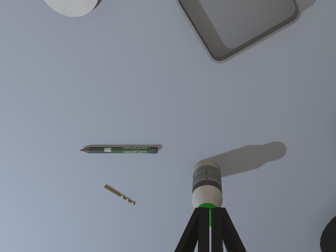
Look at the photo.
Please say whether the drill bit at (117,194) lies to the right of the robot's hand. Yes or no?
No

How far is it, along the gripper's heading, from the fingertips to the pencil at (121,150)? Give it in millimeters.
305 mm

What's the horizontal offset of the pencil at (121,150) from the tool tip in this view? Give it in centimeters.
Left: 13.0 cm

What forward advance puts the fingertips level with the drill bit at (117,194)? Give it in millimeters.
312 mm

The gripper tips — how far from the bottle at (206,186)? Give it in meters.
0.328 m

